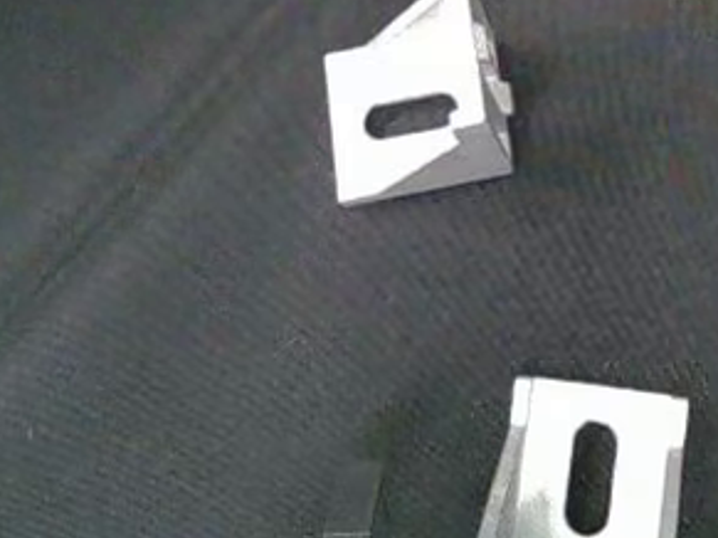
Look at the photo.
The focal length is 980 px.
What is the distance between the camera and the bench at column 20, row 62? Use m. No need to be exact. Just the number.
0.25
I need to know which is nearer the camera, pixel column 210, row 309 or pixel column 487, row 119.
pixel column 487, row 119
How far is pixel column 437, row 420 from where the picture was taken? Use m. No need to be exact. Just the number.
0.21
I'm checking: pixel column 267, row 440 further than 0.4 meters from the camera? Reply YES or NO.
NO
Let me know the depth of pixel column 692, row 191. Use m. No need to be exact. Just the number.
0.20
